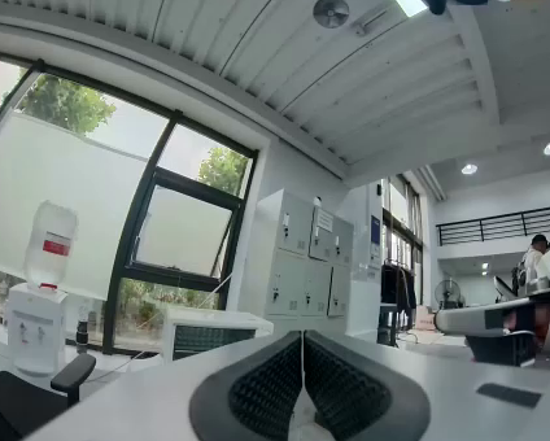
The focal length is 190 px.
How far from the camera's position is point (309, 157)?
2374 mm

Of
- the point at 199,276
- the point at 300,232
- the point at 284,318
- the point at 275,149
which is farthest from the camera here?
the point at 275,149

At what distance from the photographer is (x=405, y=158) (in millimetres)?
1968

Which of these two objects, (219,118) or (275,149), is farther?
(275,149)

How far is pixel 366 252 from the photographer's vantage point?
2.741 meters

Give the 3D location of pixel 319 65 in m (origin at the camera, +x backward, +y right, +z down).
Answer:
(-1.454, 0.349, -1.367)

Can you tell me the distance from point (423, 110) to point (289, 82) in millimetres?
1378

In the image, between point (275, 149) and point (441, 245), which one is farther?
point (441, 245)

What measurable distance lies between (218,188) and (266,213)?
2.392ft

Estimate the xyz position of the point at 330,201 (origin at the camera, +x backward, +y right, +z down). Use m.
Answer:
(-2.445, 0.704, -0.250)

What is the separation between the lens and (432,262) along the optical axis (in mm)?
5154

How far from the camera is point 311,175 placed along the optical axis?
233.6 cm

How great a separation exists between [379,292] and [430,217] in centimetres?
593.6

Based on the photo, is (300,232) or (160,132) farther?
(160,132)

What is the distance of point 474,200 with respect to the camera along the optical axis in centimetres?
506.7

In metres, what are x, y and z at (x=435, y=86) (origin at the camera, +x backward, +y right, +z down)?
(-1.247, 1.394, -1.273)

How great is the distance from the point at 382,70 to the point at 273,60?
948mm

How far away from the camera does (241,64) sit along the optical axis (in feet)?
5.158

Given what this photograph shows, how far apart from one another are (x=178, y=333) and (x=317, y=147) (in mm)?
2322

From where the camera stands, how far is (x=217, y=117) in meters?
1.841

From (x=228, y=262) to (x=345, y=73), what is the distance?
202.4cm

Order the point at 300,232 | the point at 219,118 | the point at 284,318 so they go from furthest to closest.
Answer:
the point at 219,118 > the point at 300,232 > the point at 284,318

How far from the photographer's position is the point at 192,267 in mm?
1848
